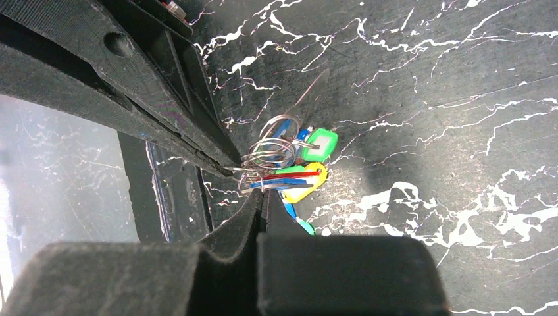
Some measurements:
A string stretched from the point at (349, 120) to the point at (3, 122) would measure 644 mm.
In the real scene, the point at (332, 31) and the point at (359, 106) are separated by 72 mm, point to point.
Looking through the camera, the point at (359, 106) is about 247 mm away.
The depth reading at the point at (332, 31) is 254 mm.
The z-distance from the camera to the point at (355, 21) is 245 mm.
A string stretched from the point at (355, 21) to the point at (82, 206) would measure 452 mm.
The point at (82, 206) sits 431 mm from the camera.
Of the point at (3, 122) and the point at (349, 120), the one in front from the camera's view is the point at (349, 120).
